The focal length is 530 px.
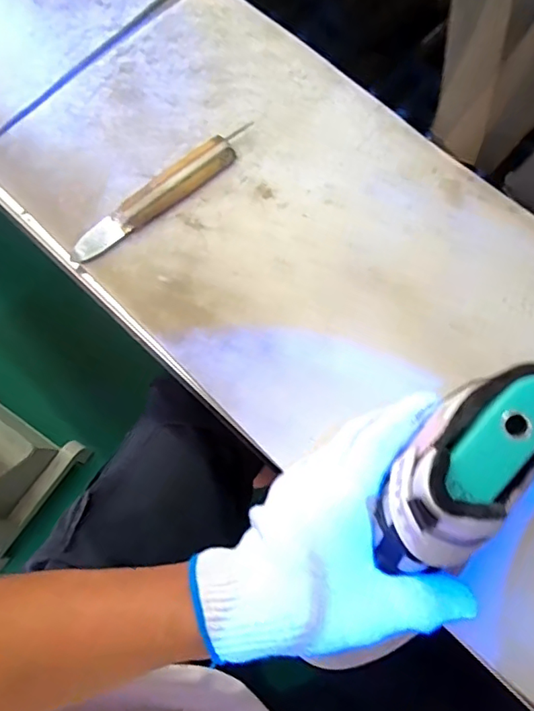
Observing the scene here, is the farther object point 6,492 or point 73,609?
point 6,492

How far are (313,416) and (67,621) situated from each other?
0.701 ft

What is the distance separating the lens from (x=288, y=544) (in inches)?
12.26

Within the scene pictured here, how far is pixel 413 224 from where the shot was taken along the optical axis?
1.480 feet

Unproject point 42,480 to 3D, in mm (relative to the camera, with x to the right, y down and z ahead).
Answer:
(-440, 246, 1046)

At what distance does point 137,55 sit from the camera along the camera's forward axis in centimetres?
50.8

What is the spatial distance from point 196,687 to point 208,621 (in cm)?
15.8

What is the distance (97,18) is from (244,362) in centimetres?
38.2

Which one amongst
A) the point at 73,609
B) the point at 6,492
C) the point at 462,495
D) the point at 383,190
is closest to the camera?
the point at 462,495

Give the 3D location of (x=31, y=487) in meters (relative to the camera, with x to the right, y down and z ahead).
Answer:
(-0.456, 0.256, 1.034)

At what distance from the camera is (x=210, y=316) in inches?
16.84

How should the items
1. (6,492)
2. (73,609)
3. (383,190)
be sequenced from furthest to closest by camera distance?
(6,492), (383,190), (73,609)

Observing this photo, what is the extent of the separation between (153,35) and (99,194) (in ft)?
0.590

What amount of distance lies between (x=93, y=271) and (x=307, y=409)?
0.211 meters

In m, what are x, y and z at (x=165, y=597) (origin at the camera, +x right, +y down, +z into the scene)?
(-0.060, 0.145, 0.319)

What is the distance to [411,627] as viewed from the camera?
29.3 centimetres

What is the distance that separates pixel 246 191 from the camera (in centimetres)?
46.3

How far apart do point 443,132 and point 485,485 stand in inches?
12.78

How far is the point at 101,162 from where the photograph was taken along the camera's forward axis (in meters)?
0.472

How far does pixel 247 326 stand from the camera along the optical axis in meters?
0.425

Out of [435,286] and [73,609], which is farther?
[435,286]

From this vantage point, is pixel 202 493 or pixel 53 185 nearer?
pixel 53 185

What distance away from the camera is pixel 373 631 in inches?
11.48
